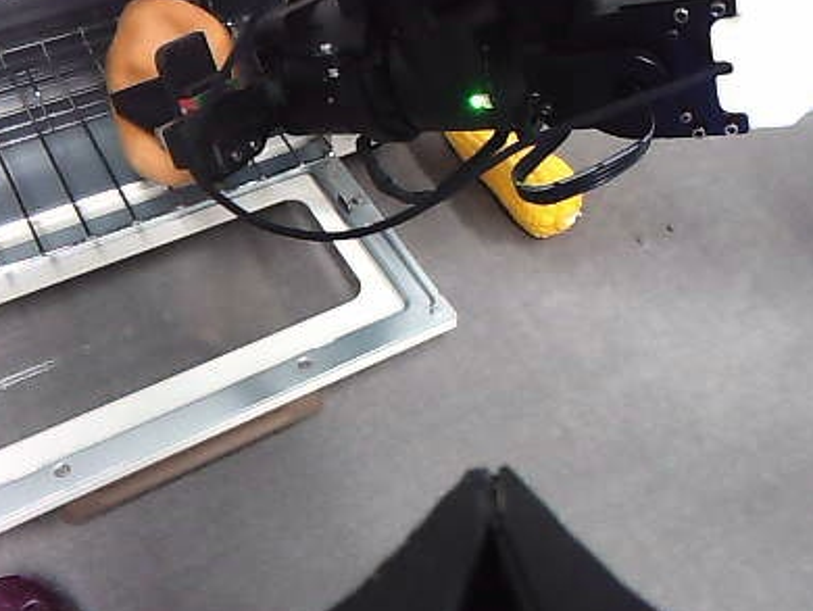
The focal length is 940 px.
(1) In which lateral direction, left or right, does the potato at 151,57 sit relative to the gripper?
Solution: left
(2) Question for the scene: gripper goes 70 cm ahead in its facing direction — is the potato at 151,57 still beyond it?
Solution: no
